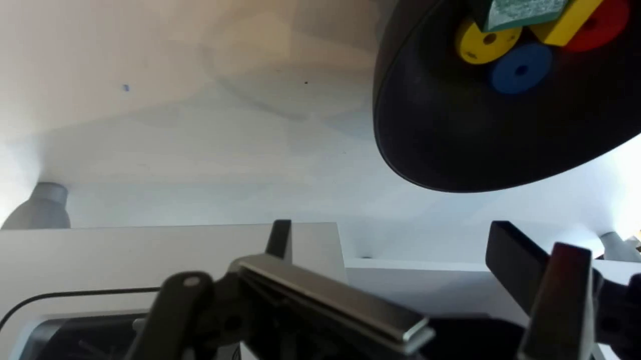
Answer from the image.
Input: I'd like to know which is nearer the camera: point (285, 249) or point (135, 69).
Output: Point (285, 249)
Input: What distance separates point (59, 144) from the camera?
Output: 26 cm
Input: In three-dimensional space, how far apart are point (256, 65) and point (63, 323)?
Output: 19 cm
Input: how far is it point (33, 143) to point (285, 249)
Output: 23 cm
Input: What's the front-to-back distance from point (548, 16) to point (256, 65), relative to the camera?
Output: 5 cm
Input: In this picture, how far from the camera is point (63, 323)?
Output: 22 cm
Input: 20 cm — is point (33, 143) closer than that to the camera? Return a boolean.
Output: False
